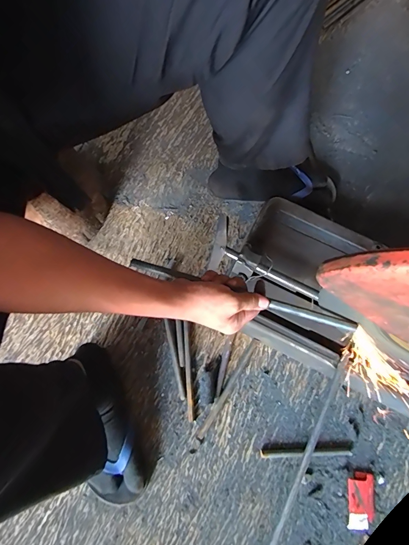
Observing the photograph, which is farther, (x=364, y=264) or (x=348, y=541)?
(x=348, y=541)

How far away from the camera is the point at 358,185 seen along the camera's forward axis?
0.708 m

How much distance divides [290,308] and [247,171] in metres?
0.290

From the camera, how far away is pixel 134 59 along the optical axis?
0.314 metres

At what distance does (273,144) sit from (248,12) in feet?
0.778

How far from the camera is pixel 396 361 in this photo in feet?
1.495

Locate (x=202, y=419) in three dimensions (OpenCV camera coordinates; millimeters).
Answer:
(-4, 262, 570)

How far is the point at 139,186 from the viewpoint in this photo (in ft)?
2.261

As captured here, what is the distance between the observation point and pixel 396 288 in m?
0.242

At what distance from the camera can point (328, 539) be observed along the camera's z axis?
1.740ft

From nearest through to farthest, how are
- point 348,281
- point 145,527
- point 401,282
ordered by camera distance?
point 401,282
point 348,281
point 145,527

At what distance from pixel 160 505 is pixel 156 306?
39.7cm

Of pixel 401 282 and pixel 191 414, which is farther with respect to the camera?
pixel 191 414

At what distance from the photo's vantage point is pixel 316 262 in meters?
0.591

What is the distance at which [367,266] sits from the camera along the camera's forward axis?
249mm

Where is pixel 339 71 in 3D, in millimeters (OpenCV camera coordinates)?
(327, -487, 774)

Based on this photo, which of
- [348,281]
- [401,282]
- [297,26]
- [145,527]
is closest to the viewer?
[401,282]

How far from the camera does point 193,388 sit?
1.898 ft

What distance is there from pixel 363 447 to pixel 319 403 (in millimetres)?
103

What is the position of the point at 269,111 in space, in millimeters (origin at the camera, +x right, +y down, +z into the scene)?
(84, -207, 412)

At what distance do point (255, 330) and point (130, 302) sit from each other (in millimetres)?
295

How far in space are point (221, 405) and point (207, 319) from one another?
277 mm

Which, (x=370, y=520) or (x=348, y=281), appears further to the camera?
(x=370, y=520)
